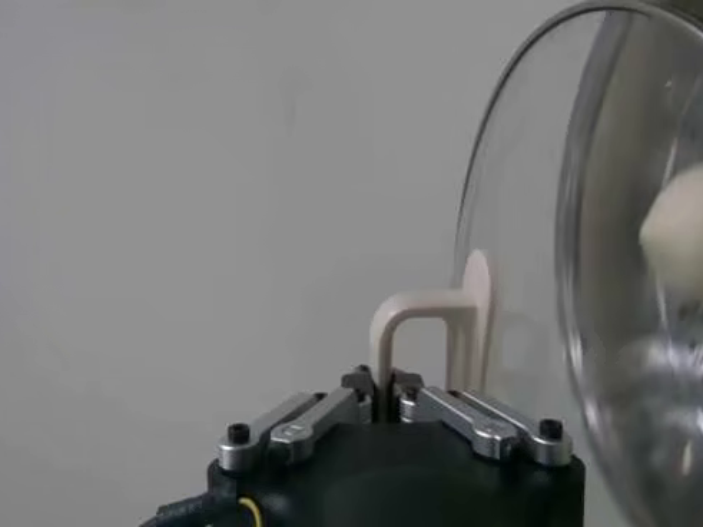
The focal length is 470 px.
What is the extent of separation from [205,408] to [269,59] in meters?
0.42

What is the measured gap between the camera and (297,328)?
0.56 m

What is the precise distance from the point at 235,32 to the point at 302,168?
17.2 centimetres

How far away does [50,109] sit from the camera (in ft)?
1.91

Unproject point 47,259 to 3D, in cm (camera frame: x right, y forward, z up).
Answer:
(-38.5, 59.4, 0.4)

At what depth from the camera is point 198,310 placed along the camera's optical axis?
57.0 cm

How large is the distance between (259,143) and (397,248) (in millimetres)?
199

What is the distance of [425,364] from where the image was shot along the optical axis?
1.790ft

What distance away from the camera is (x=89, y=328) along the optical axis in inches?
23.14

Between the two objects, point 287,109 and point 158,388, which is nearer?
point 287,109

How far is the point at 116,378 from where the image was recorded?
58.8 cm

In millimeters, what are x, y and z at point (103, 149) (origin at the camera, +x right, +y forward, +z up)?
(-302, 574, 139)

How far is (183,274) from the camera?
0.57m

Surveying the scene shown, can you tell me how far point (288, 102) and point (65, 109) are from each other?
0.931 feet

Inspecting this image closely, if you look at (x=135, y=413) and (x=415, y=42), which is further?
(x=135, y=413)

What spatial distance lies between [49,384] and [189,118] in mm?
382

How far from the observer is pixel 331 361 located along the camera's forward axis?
555 millimetres

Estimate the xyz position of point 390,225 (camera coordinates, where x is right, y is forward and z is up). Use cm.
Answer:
(4.4, 53.9, 4.3)

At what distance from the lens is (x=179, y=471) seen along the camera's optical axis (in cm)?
58.4

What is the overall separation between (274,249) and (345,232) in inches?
3.41
